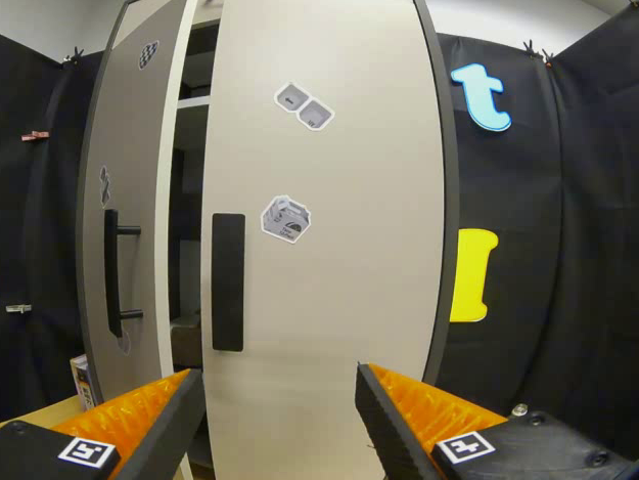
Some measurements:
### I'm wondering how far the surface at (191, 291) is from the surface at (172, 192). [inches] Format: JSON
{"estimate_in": 10.4}

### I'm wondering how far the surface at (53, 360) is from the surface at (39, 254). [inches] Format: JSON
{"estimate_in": 21.0}

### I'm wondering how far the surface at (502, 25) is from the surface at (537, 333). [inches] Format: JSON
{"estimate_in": 55.5}

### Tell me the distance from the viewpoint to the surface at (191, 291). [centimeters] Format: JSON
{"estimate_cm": 70.4}

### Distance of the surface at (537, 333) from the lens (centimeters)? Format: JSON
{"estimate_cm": 94.8}

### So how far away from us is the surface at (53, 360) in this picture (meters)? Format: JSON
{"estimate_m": 0.952}

